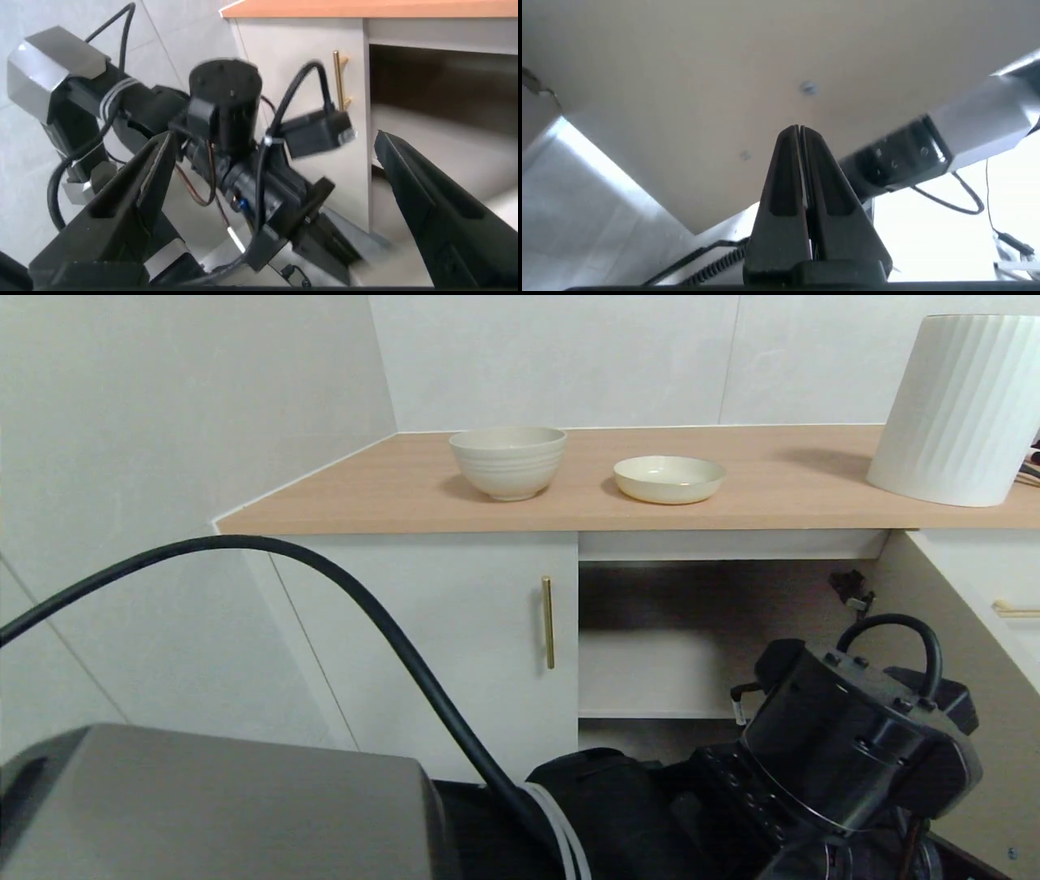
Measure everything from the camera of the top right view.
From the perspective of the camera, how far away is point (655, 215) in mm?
702

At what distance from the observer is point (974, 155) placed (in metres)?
0.292

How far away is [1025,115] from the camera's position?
0.278 meters

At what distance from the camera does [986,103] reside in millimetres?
293

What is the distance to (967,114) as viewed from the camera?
0.295 meters

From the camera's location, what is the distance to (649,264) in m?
0.660

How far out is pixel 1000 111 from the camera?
0.286 meters

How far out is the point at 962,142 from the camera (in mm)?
286
